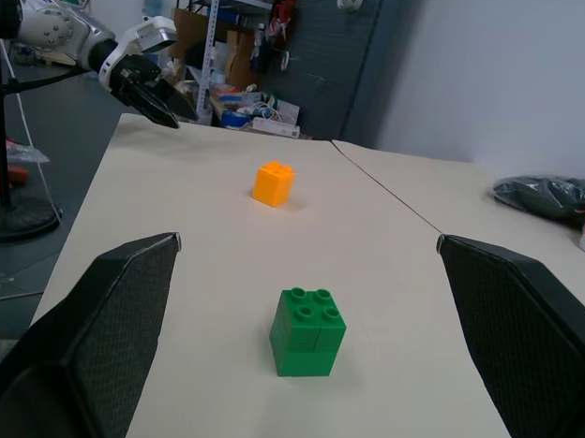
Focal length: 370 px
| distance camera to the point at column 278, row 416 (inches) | 7.2 |
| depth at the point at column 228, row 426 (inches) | 6.7 |
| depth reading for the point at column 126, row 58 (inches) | 17.5 |
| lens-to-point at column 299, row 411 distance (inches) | 7.4 |
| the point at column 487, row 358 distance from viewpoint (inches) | 3.1 |
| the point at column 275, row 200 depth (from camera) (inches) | 15.8 |
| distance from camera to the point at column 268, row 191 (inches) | 15.7 |
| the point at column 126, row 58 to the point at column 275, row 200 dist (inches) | 10.2 |
